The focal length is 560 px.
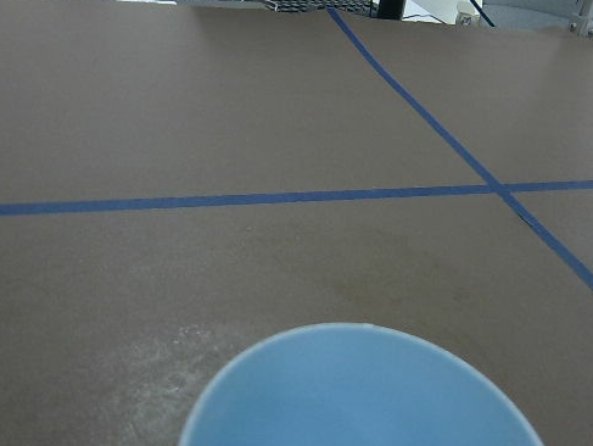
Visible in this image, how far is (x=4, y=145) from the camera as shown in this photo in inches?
13.93

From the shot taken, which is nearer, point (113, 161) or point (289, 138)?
point (113, 161)

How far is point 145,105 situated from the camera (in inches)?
16.75

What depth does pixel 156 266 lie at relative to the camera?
28.1cm

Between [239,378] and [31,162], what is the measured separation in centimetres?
26.2

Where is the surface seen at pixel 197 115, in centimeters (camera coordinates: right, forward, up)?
(-7.3, 42.3, 8.0)

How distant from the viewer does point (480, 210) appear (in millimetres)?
364

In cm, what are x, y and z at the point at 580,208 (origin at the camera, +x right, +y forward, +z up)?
(19.8, 38.3, 1.0)

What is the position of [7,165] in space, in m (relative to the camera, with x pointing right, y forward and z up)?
(-0.169, 0.337, 0.034)

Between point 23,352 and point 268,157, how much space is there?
0.666ft

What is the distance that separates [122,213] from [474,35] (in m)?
0.57

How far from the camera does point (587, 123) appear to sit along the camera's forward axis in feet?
1.69

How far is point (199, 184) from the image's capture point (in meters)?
0.35

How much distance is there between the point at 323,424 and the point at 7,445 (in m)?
0.12

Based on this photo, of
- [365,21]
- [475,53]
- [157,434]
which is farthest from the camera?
[365,21]

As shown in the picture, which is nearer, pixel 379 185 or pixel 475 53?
pixel 379 185

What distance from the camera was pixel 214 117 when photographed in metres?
0.42

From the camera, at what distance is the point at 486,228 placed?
34.7 cm

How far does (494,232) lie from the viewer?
0.34 meters

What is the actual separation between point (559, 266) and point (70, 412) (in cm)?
26.7

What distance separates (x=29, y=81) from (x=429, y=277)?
333mm

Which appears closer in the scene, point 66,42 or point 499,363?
point 499,363

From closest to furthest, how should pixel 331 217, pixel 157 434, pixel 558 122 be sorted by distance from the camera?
pixel 157 434 < pixel 331 217 < pixel 558 122
